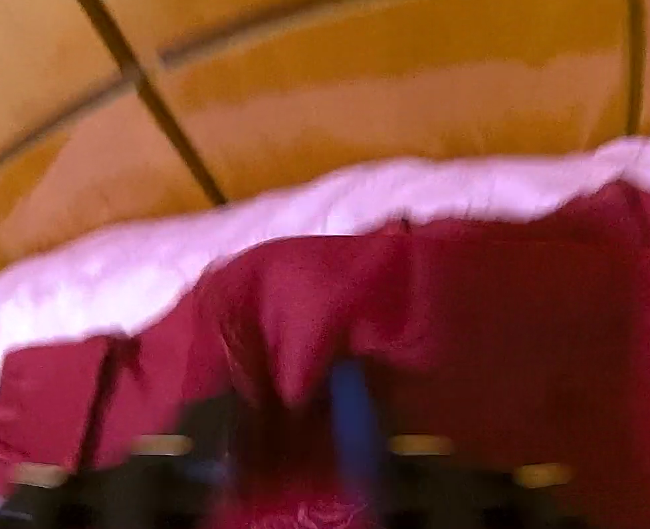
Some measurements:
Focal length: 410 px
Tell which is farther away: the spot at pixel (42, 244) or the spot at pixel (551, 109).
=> the spot at pixel (42, 244)
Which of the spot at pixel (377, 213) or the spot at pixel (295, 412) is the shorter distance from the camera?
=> the spot at pixel (295, 412)
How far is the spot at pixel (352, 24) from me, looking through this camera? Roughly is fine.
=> 9 inches
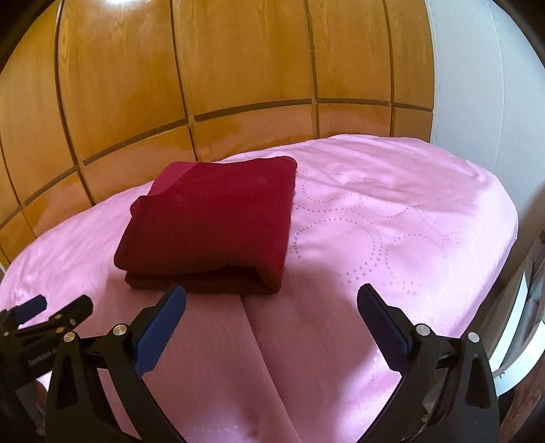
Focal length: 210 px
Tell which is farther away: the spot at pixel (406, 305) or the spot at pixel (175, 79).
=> the spot at pixel (175, 79)
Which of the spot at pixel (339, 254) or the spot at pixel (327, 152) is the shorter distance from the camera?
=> the spot at pixel (339, 254)
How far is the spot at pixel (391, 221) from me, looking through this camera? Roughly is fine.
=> 11 inches
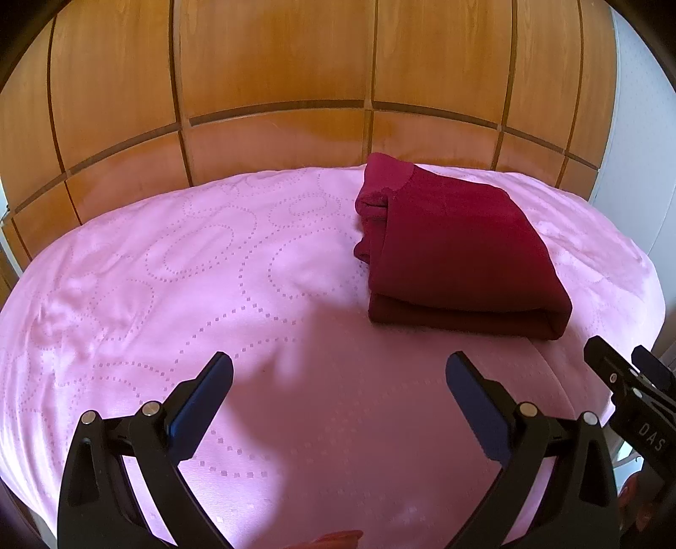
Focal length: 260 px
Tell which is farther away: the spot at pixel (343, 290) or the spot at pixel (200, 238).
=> the spot at pixel (200, 238)
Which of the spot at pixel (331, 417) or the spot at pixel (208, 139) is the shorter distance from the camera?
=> the spot at pixel (331, 417)
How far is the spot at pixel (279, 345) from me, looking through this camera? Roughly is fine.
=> 8 inches
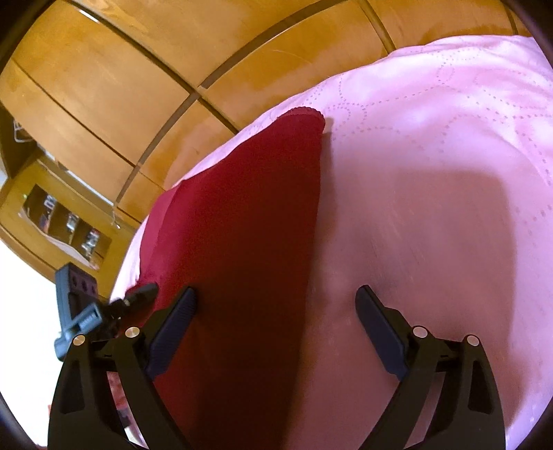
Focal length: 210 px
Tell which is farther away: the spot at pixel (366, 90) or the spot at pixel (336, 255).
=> the spot at pixel (366, 90)
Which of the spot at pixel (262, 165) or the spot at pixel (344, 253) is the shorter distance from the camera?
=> the spot at pixel (344, 253)
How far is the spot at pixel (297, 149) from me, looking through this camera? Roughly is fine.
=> 7 inches
